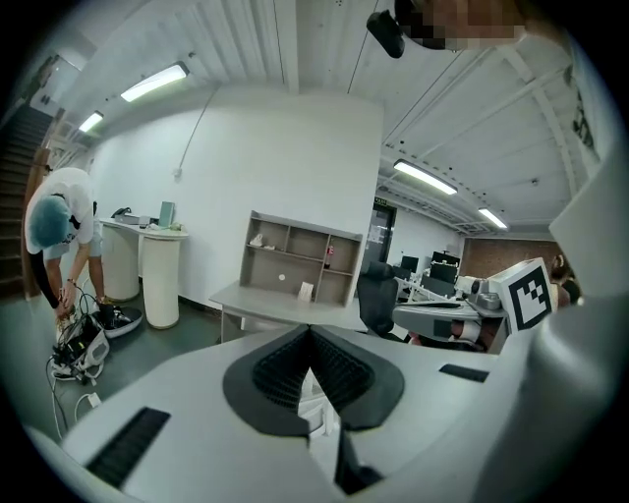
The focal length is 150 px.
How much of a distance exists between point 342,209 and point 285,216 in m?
0.489

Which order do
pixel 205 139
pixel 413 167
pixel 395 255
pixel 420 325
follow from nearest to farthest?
pixel 420 325 → pixel 205 139 → pixel 413 167 → pixel 395 255

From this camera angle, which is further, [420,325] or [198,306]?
[198,306]

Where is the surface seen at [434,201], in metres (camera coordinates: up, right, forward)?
(1.167, 2.877, 2.811)

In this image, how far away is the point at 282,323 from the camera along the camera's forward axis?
2.719 ft

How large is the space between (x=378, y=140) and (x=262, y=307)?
1.777m

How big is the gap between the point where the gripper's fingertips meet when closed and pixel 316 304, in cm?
107.0

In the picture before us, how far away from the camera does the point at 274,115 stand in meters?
1.123

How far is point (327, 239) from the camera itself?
1231 mm

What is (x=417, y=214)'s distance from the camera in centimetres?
397.0

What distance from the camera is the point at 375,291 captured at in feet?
4.471

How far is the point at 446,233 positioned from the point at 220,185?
6.163 m

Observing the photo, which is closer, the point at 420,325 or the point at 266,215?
the point at 420,325

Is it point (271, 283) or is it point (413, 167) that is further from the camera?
point (413, 167)

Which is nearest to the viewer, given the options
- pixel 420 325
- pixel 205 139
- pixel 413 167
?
pixel 420 325

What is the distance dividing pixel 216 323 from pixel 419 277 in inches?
143.12

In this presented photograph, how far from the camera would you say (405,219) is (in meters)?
3.960

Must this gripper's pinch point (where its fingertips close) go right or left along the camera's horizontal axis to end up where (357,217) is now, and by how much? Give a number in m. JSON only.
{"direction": "right", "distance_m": 0.384}

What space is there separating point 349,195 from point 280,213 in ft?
2.018

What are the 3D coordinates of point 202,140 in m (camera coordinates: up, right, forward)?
(1.137, -1.122, 1.104)

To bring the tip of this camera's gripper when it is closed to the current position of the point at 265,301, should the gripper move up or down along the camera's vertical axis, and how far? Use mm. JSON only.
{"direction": "down", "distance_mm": 292}

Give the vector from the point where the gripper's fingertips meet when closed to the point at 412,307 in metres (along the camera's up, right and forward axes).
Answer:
(-0.013, 0.109, 0.038)

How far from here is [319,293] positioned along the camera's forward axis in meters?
1.261

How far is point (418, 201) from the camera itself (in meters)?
3.484

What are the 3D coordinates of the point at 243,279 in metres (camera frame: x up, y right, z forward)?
(-0.229, -0.561, 1.133)

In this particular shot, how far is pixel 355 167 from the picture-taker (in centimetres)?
120.9

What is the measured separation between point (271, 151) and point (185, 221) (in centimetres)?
105.4
